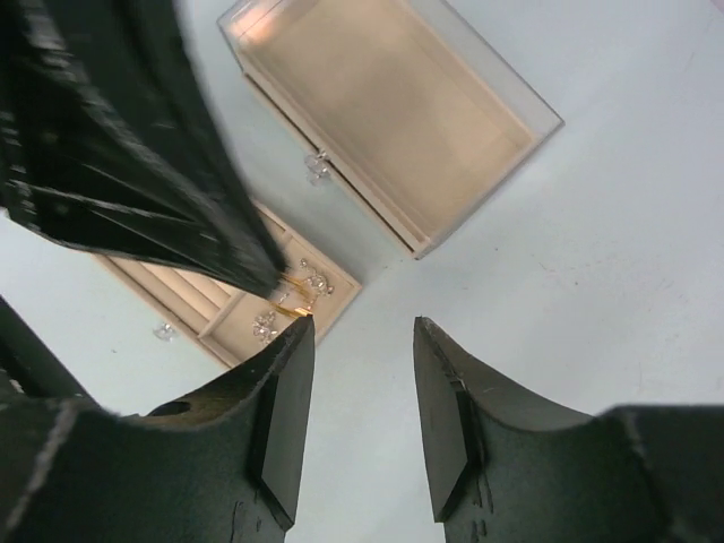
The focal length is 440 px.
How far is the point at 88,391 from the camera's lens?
0.41 m

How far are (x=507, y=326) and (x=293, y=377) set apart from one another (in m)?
0.34

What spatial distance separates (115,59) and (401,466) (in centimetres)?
38.7

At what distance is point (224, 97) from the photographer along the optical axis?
0.43 m

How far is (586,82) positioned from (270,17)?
11.93 inches

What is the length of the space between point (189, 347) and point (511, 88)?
35.6 cm

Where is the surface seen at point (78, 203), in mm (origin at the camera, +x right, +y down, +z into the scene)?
(-93, -23, 141)

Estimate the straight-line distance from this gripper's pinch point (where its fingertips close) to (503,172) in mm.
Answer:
248

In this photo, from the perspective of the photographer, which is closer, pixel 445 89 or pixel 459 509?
pixel 459 509

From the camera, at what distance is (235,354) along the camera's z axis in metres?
0.41

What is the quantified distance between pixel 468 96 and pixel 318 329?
0.25 metres

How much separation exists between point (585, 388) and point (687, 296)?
0.13m

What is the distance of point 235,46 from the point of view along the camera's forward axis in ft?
1.17

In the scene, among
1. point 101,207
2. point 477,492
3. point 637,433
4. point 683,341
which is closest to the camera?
point 637,433

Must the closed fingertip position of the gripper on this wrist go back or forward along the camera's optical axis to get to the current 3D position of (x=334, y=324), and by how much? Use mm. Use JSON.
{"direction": "forward", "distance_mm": 264}

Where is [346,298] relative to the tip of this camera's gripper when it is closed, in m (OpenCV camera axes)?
(-0.017, 0.005, 0.254)

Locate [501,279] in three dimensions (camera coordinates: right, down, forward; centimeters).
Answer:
(12.7, 0.5, 41.6)

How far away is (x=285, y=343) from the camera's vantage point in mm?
115

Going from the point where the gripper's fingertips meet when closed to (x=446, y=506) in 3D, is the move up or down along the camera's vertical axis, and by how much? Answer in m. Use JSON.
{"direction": "down", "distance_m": 0.032}

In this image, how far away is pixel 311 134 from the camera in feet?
1.21

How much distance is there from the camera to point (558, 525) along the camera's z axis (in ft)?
0.15

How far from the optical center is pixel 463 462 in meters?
0.07

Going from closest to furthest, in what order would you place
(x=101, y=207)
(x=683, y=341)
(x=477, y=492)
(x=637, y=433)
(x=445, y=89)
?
(x=637, y=433) → (x=477, y=492) → (x=101, y=207) → (x=445, y=89) → (x=683, y=341)

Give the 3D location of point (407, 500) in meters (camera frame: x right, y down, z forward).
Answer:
(0.037, 0.207, 0.403)

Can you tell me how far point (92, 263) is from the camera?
41.7 cm

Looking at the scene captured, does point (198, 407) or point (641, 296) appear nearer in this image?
point (198, 407)
